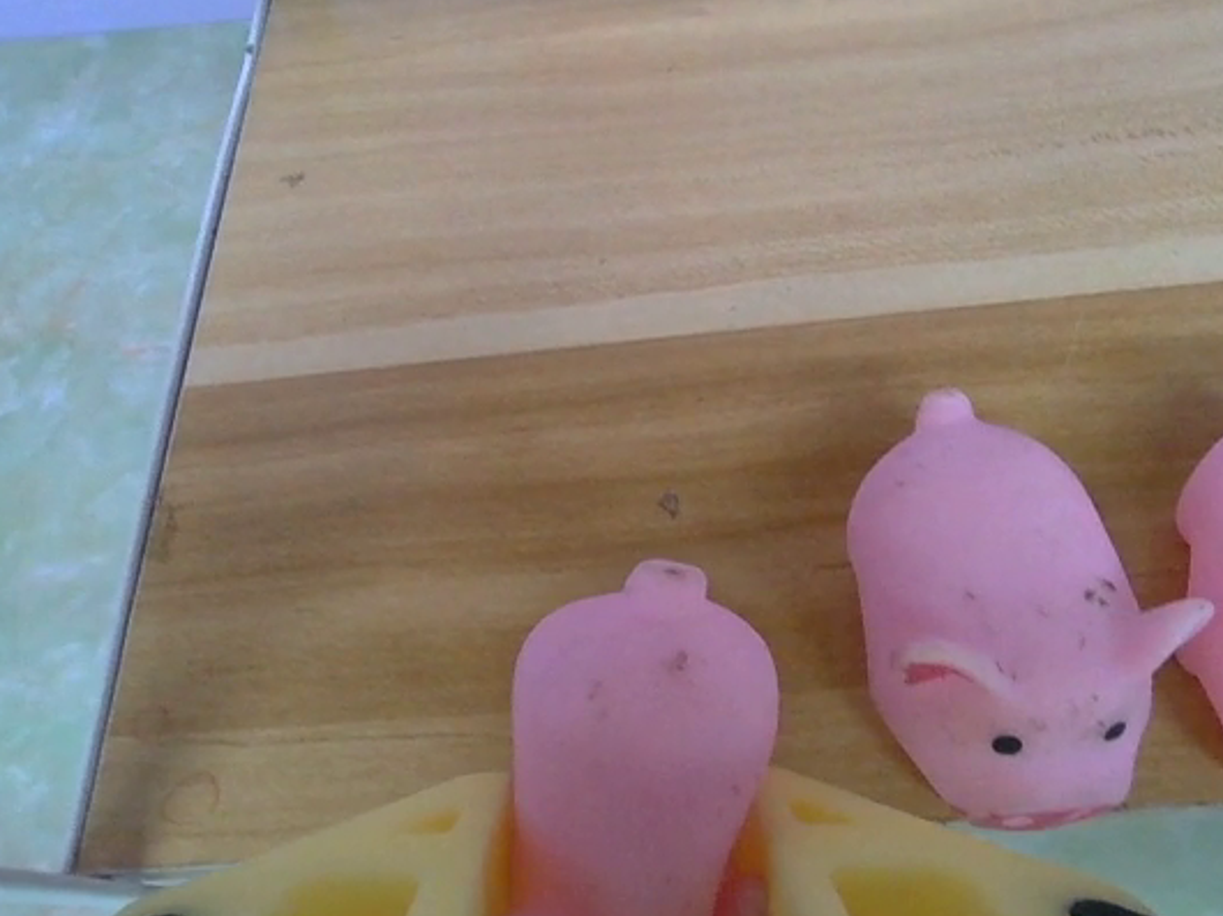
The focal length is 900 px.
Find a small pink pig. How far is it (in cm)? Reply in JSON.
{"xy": [1014, 651], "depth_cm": 9.5}
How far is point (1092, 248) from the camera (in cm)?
14.9
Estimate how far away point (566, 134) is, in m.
0.176
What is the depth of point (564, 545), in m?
0.134
